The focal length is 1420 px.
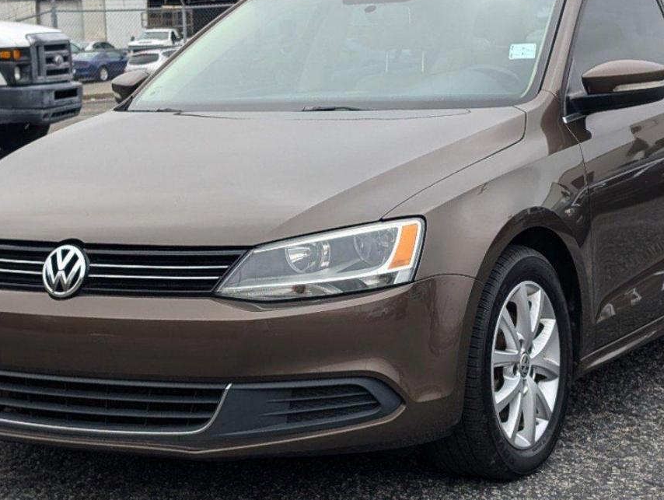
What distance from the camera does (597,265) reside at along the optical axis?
14.4 ft

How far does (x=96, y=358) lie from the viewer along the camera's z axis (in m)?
3.63

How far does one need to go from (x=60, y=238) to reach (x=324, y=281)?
73cm

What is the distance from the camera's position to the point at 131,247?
366 cm

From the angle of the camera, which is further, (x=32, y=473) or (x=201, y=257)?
(x=32, y=473)

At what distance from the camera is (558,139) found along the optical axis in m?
4.31

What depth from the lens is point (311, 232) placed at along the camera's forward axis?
361cm

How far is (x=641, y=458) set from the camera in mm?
4261

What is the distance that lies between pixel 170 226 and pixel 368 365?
0.62 meters

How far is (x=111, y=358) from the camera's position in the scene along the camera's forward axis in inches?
142

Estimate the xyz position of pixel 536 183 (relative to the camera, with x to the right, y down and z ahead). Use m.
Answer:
(0.59, -0.19, 4.09)

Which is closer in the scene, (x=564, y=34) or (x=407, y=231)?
(x=407, y=231)

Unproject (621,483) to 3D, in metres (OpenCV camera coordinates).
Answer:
(0.83, 0.67, 4.04)

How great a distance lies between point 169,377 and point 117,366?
14cm

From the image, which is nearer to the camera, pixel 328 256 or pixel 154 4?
pixel 328 256

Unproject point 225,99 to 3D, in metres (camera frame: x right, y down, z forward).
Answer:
(-0.37, -0.52, 4.93)

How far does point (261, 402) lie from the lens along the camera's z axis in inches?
142

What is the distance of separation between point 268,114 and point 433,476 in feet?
4.31

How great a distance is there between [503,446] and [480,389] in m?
0.23

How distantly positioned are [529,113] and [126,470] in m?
1.63

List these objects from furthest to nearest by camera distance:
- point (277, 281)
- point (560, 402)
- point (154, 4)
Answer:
point (154, 4)
point (560, 402)
point (277, 281)

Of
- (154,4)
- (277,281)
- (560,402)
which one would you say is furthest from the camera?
(154,4)

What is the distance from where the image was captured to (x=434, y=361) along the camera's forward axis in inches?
145
